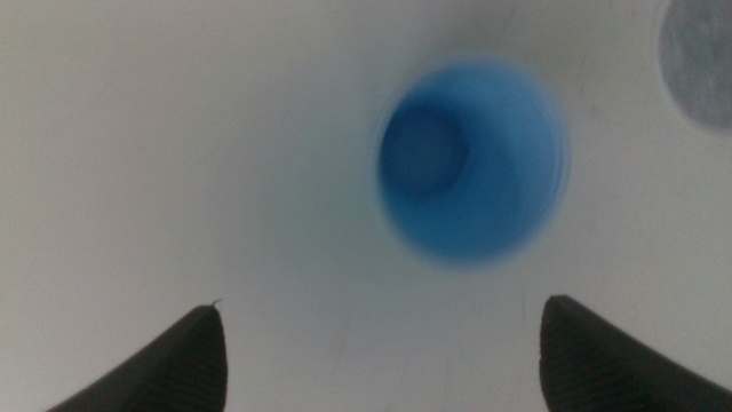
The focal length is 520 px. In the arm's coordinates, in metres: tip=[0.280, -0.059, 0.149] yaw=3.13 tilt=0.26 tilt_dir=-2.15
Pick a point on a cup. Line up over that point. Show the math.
Cup: pixel (469, 161)
Spot straight below the gripper: (340, 227)
Error right in the image ~ 0.062 m
Error up in the image ~ 0.027 m
Image right, in the arm's axes = (cos(yaw), sin(yaw)) = (cos(3.13), sin(3.13)) = (-1.000, 0.012)
Image up, in the arm's axes = (-sin(yaw), cos(yaw)) = (-0.012, -1.000)
Move = error right * image right + error up * image up = 0.062 * (-1.000, 0.012) + 0.027 * (-0.012, -1.000) = (-0.062, -0.026) m
Goal = tip + move = (0.280, -0.059) + (-0.062, -0.026) = (0.218, -0.085) m
Length of the move = sqrt((-0.062)**2 + (-0.026)**2) = 0.067 m
Already lined up (within 0.02 m)? 0.067 >= 0.02, so no
